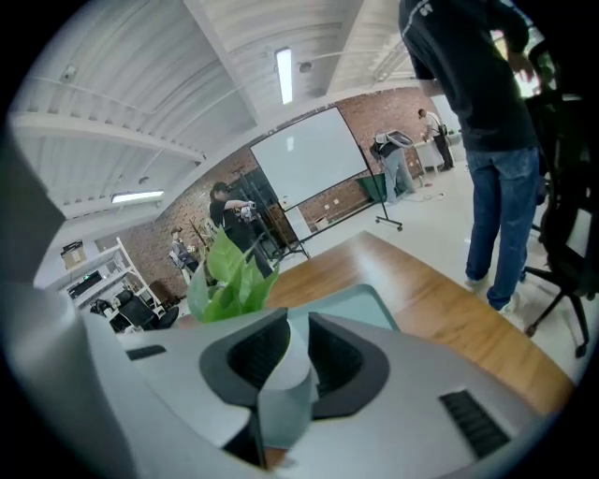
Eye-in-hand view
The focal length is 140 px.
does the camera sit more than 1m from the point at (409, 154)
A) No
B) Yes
B)
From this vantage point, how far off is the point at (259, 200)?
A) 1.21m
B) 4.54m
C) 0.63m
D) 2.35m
D)
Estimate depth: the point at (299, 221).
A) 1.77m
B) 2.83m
B)
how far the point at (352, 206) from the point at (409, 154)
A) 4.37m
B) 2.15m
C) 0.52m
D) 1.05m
B)
